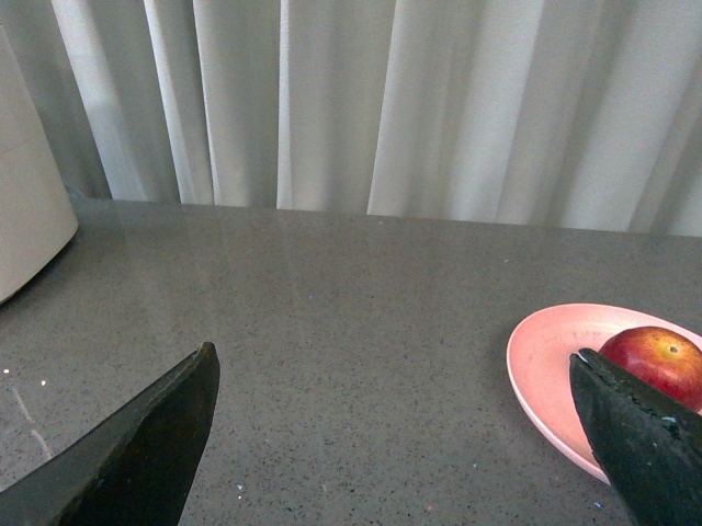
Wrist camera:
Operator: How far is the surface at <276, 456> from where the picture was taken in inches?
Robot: Roughly 13.7 in.
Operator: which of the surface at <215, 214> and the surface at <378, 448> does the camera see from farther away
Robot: The surface at <215, 214>.
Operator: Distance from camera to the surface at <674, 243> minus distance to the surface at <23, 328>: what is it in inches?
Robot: Roughly 6.6 in.
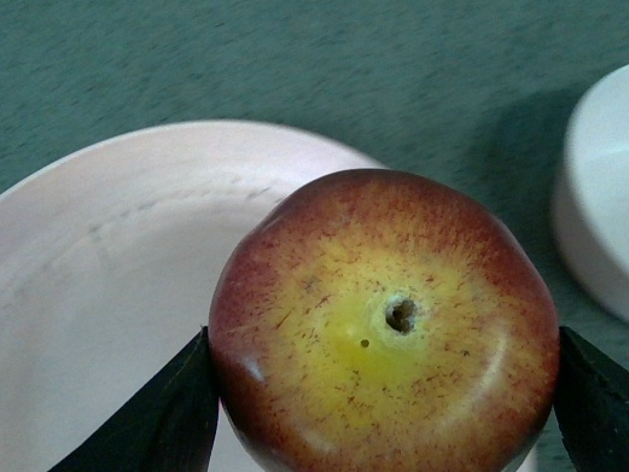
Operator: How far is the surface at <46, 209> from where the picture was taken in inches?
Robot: Roughly 7.9 in.
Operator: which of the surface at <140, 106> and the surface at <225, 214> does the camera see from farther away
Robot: The surface at <140, 106>.
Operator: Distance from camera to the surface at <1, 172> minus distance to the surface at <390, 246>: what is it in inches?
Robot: Roughly 5.9 in.
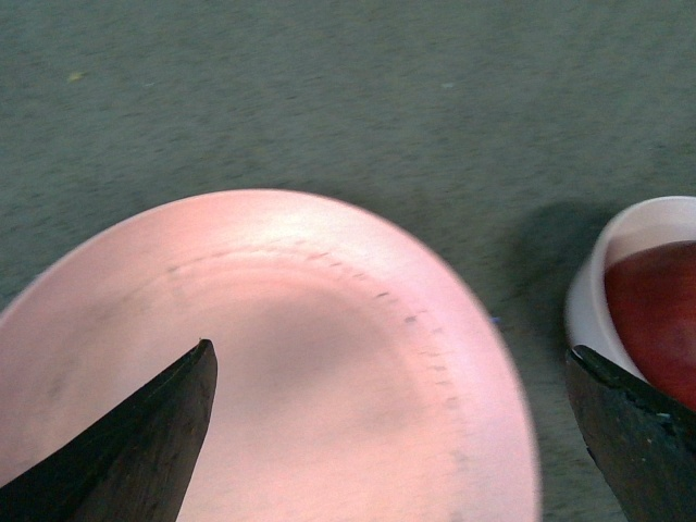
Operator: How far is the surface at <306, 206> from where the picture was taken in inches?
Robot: Roughly 8.4 in.
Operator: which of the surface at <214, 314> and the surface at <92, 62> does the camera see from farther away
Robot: The surface at <92, 62>.
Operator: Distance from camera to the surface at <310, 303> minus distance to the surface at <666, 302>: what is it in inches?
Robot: Roughly 1.7 in.
